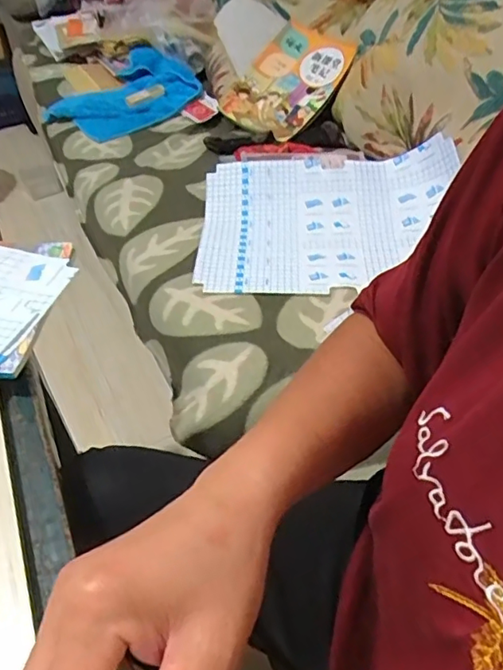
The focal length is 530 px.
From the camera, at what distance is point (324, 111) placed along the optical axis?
1.076m

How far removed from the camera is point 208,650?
7.25 inches

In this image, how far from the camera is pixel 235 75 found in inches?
45.92

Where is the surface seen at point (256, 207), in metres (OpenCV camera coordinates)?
(0.009, -0.212, 0.885)

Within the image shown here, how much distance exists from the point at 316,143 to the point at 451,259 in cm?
83.1

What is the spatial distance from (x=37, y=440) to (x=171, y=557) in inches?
10.22

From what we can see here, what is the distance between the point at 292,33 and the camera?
1131mm

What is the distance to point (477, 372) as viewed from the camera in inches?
8.95

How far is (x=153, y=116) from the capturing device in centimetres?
115.5

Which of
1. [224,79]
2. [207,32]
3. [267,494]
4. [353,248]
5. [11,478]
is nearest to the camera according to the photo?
[267,494]

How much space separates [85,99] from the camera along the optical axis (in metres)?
1.200

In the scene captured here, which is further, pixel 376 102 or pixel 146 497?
pixel 376 102

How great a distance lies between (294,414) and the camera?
0.291 m

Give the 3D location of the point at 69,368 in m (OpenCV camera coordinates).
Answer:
(-0.467, 0.085, 1.373)

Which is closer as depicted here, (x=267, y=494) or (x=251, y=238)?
(x=267, y=494)

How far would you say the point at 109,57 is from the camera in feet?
4.484

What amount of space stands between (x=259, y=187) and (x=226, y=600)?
780 millimetres

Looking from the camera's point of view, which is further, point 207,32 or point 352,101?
point 207,32

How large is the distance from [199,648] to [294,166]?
32.50 inches

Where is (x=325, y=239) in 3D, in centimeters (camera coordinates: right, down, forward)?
(11.6, -14.8, 83.3)

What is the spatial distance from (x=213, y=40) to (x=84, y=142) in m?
0.456

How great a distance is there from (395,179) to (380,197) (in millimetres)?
42

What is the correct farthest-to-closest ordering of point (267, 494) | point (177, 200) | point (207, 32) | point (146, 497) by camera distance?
1. point (207, 32)
2. point (177, 200)
3. point (146, 497)
4. point (267, 494)
